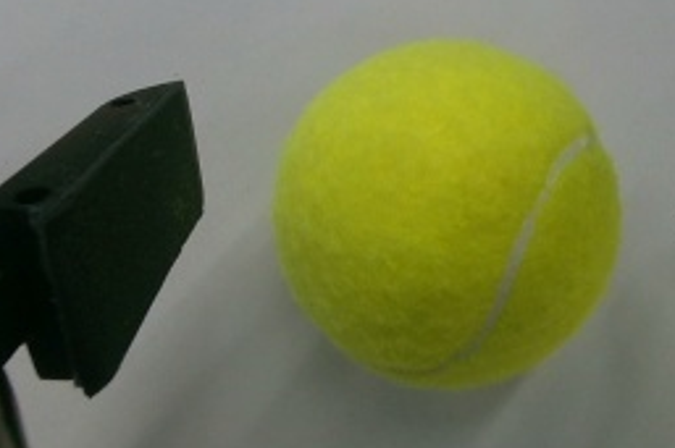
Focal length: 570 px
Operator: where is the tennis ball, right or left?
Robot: Right.
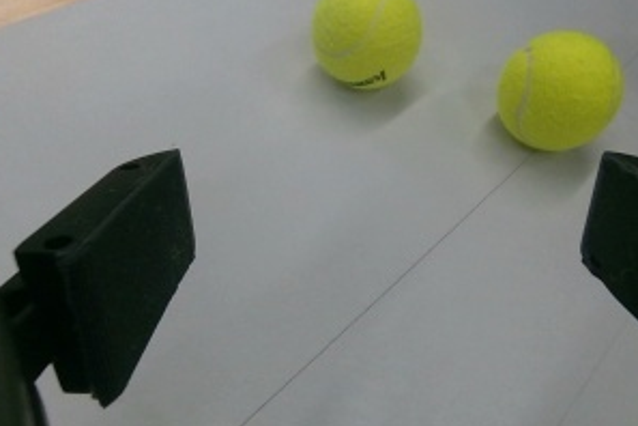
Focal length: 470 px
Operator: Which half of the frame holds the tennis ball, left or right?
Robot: Right.
